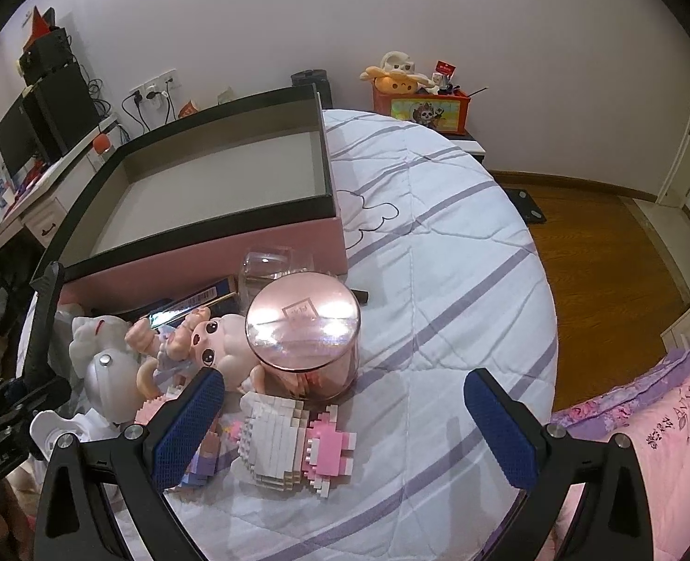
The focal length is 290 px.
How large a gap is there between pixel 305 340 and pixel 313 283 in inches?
1.00

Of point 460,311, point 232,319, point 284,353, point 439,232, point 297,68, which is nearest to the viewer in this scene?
point 284,353

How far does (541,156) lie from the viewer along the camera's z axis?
1.201 meters

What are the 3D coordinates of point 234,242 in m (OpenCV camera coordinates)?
(-0.059, -0.021, 0.145)

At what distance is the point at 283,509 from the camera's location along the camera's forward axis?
0.099 m

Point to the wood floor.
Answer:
[603,268]

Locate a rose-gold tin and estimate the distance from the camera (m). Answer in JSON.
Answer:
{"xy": [303, 337], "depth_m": 0.102}

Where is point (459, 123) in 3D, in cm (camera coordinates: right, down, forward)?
(41.3, -57.1, 86.6)

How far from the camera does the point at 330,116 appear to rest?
1.088 feet

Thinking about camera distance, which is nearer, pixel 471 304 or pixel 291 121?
pixel 471 304

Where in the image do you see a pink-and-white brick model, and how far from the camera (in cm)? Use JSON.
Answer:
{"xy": [297, 441], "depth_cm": 10.2}

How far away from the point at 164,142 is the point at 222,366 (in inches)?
12.74

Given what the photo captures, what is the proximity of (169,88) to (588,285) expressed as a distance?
198.5cm

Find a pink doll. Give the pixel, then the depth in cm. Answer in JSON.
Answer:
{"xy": [208, 343], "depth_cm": 12.3}

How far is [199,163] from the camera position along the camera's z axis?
28.8cm

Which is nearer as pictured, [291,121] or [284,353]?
[284,353]

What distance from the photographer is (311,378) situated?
0.101 metres

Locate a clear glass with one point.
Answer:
[273,263]

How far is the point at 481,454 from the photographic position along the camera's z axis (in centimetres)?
10.7

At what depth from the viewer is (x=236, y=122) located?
290 millimetres

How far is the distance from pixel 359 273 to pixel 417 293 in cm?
3.8

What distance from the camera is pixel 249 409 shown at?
0.360 ft
